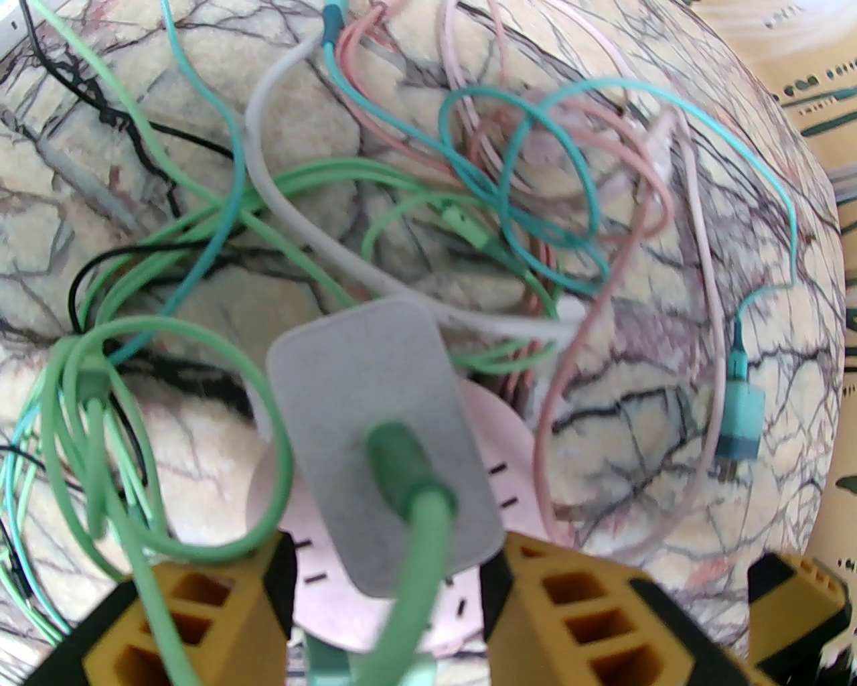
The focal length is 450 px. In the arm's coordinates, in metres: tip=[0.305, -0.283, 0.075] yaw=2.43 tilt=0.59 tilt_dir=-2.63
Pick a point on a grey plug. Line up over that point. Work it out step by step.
Grey plug: pixel (374, 402)
Going straight down, the gripper lands at: (367, 536)
Offset right in the image ≈ -0.003 m
Offset up in the image ≈ 0.032 m
Image right, in the arm's axes = (cos(yaw), sin(yaw)) = (cos(2.43), sin(2.43)) = (-0.757, 0.653)
Image up, in the arm's axes = (-sin(yaw), cos(yaw)) = (-0.653, -0.757)
Move = offset right * image right + offset up * image up = -0.003 * (-0.757, 0.653) + 0.032 * (-0.653, -0.757) = (-0.019, -0.026) m
Target = tip + move = (0.305, -0.283) + (-0.019, -0.026) = (0.286, -0.309) m
Length of the move = sqrt((-0.019)^2 + (-0.026)^2) = 0.032 m
Lined up to begin with (within 0.02 m)? 0.032 >= 0.02, so no
